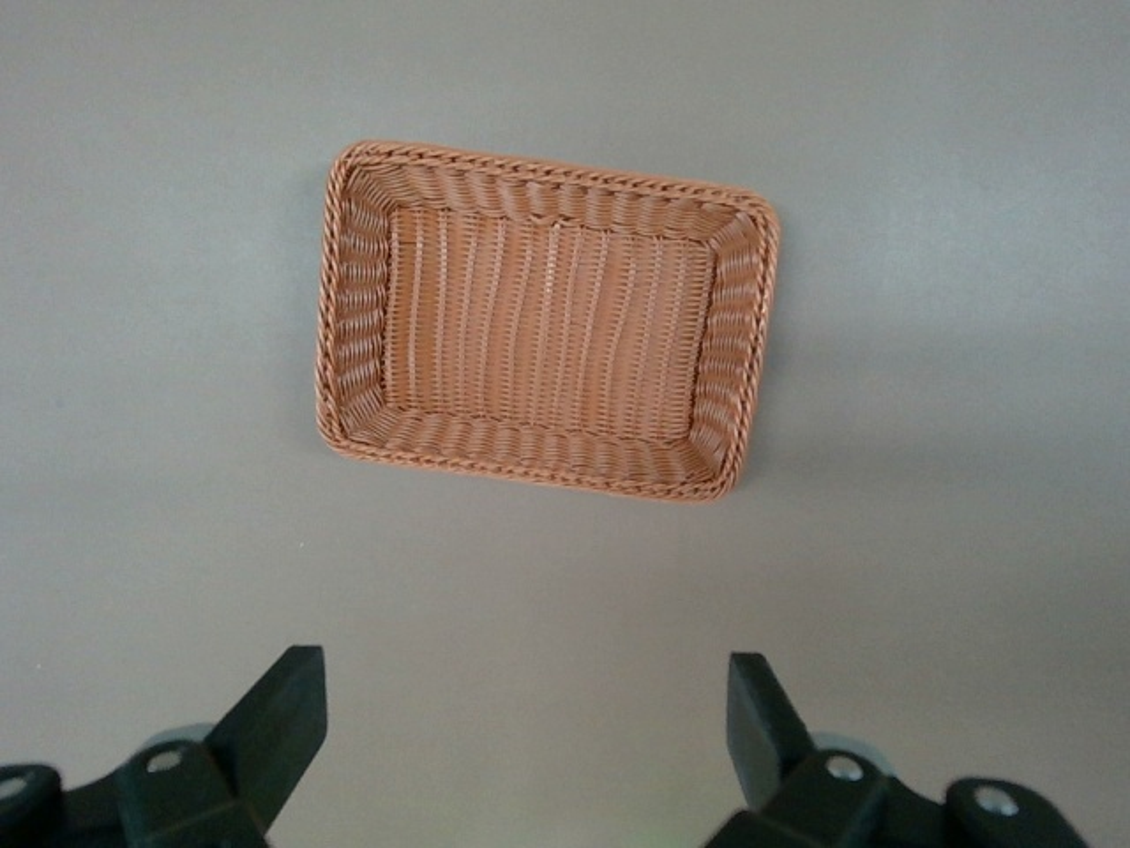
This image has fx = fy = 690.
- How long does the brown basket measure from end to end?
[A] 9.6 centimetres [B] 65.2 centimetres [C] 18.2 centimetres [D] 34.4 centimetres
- [D]
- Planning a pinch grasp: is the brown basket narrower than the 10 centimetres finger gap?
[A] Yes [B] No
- [B]
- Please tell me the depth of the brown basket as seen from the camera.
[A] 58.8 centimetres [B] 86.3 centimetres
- [A]
